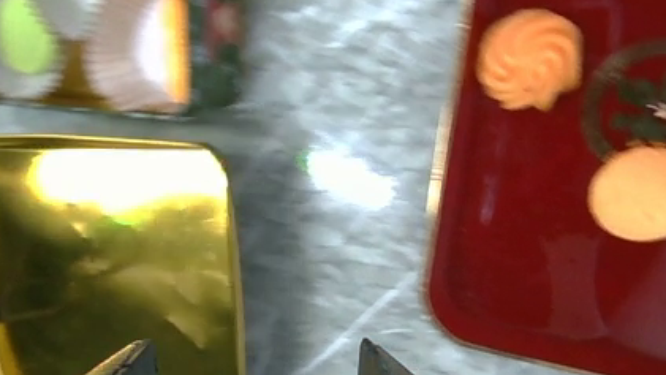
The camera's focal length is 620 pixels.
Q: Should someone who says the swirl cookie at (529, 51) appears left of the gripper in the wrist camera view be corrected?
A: yes
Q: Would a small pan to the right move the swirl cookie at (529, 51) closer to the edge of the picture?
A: no
